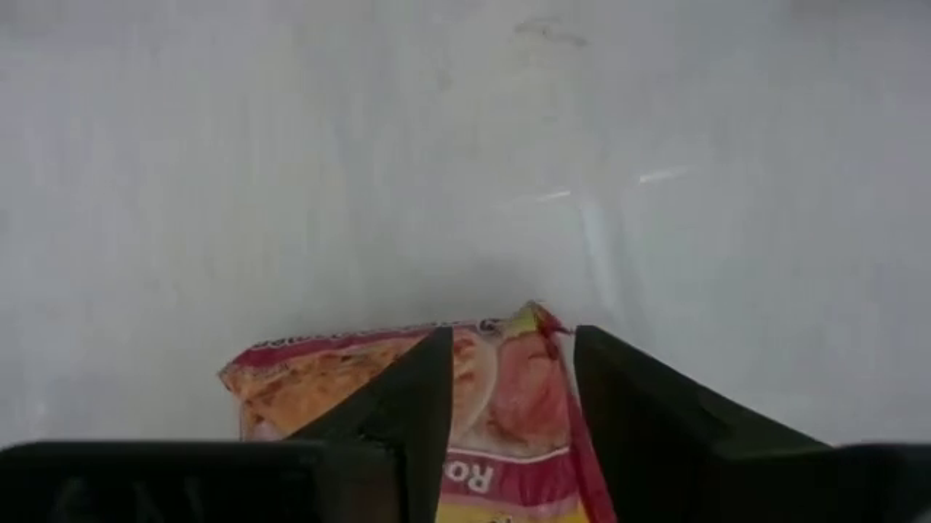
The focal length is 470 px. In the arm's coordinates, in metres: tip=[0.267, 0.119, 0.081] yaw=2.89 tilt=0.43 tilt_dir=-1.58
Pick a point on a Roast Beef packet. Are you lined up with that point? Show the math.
Roast Beef packet: pixel (509, 407)
Spot straight below the gripper: (514, 326)
Error right in the picture ≈ -0.002 m
Error up in the picture ≈ -0.025 m
Picture right, in the arm's axes = (cos(yaw), sin(yaw)) = (cos(2.89), sin(2.89)) = (-0.969, 0.249)
Picture up, in the arm's axes = (-sin(yaw), cos(yaw)) = (-0.249, -0.969)
Move = error right · picture right + error up · picture up = -0.002 · (-0.969, 0.249) + (-0.025) · (-0.249, -0.969) = (0.008, 0.024) m
Target = tip + move = (0.267, 0.119) + (0.008, 0.024) = (0.275, 0.143) m
Length of the move = √(0.008² + 0.024²) = 0.025 m
Lined up (within 0.02 m)? 0.025 ≥ 0.02, so no
